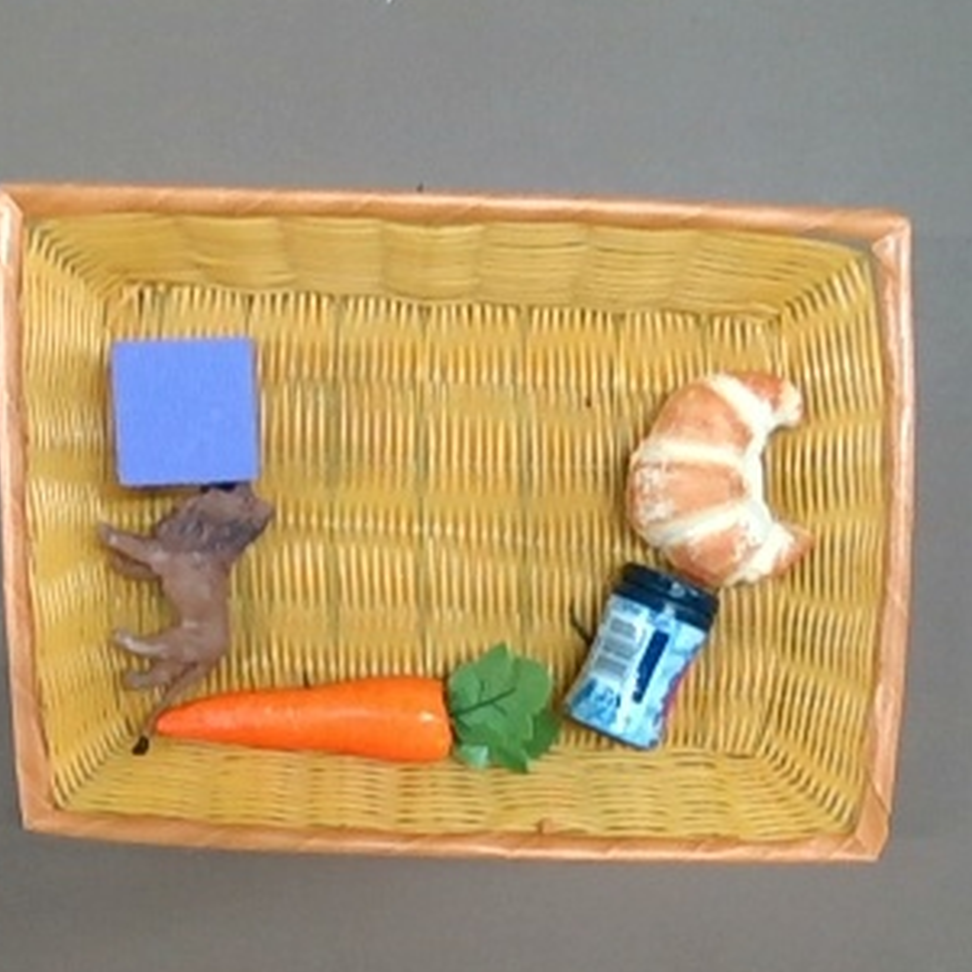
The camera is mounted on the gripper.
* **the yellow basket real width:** 0.393 meters
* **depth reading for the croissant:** 0.554 meters
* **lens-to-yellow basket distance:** 0.589 meters
